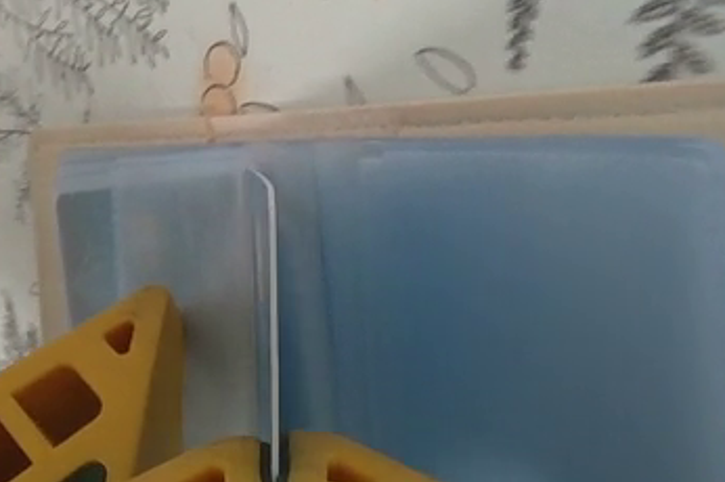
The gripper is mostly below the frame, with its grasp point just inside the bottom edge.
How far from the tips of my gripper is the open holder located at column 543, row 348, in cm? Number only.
3.5
